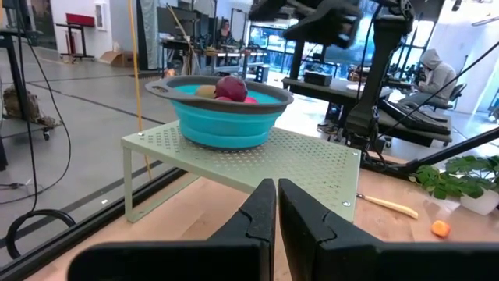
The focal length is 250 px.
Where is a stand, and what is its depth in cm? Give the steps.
Position in the image: (257, 159)
Edge pixels: (124, 171), (359, 170)
Apparent size = sqrt((359 - 124)^2 + (171 - 170)^2) = 235 px
Physical size: about 34.5 cm
Depth = focal length * physical size / apparent size = 250 * 34.5 / 235 = 36.7 cm
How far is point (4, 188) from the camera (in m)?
1.71
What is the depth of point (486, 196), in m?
0.56
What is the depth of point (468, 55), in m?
4.45
